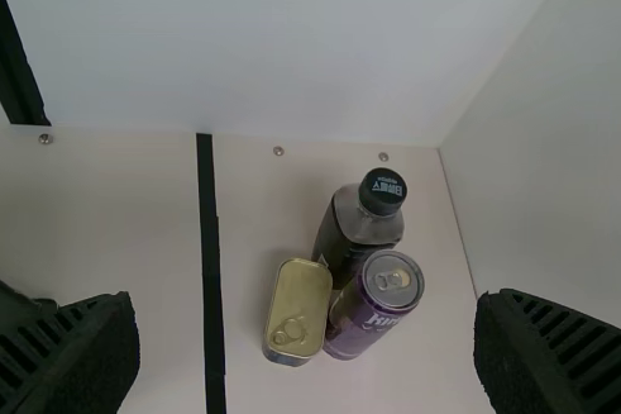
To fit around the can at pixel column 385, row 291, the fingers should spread 0.05 meters.
